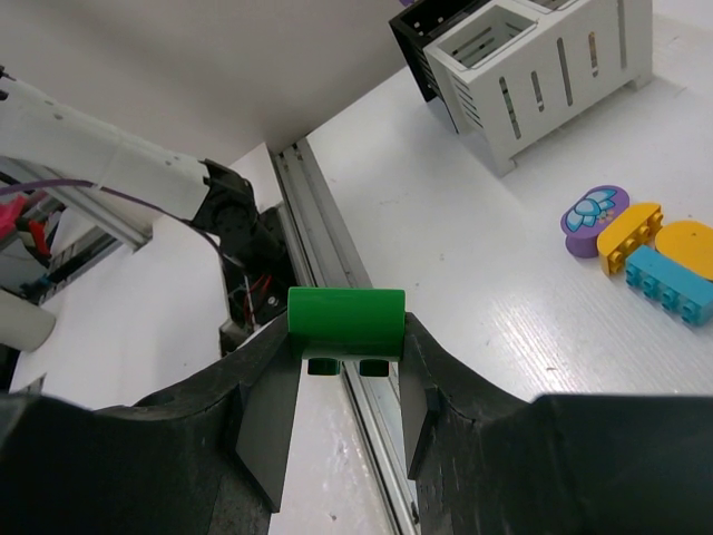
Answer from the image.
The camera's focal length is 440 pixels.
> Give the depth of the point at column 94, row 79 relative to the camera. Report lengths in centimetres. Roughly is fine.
around 65 cm
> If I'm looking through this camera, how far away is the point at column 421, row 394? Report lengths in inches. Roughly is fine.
around 3 in
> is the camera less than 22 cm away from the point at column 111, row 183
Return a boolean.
false
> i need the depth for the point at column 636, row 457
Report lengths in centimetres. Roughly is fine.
around 3 cm
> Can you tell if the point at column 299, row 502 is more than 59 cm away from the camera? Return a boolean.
false
